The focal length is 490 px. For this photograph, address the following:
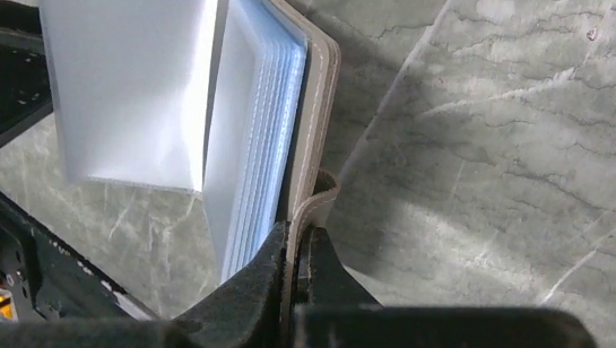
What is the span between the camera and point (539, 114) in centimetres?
13.2

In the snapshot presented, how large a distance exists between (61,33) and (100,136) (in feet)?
0.128

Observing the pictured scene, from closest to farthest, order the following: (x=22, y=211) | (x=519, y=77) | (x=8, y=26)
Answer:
(x=519, y=77)
(x=8, y=26)
(x=22, y=211)

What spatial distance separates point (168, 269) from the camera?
272 mm

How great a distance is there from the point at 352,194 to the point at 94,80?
0.336ft

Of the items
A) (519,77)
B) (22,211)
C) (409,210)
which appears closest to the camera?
(519,77)

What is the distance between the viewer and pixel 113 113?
0.185 meters

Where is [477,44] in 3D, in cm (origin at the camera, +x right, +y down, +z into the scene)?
(4.8, -3.6, 13.7)

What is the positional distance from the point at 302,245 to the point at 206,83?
0.277ft

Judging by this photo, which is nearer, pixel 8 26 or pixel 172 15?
pixel 172 15

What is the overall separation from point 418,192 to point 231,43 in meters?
0.080

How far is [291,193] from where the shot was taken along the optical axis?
0.140 m

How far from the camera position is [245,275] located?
0.104m

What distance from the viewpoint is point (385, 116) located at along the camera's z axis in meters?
0.162

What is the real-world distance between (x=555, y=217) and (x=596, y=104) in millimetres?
34

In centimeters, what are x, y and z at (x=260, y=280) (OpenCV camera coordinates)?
(-0.9, 2.1, 9.9)

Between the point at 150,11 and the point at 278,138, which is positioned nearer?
the point at 278,138

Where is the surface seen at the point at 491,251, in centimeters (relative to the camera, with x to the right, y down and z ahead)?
(5.8, 2.4, 15.3)

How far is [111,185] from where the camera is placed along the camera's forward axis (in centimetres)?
28.4

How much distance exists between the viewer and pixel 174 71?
0.590 feet

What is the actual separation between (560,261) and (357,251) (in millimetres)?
71

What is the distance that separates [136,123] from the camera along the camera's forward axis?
188 mm

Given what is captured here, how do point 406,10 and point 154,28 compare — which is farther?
point 154,28
